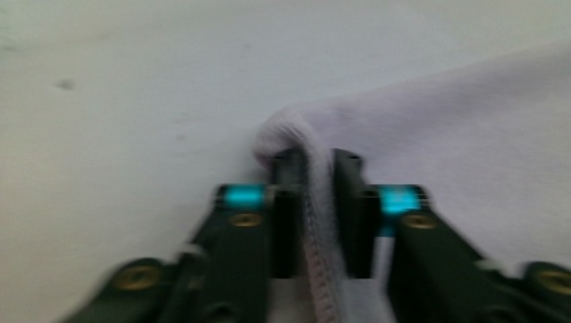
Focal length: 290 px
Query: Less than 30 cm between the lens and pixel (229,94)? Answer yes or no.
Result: Yes
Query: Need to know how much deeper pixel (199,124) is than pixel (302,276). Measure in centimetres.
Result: 4.0 cm
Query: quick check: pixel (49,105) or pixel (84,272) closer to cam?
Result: Pixel (84,272)
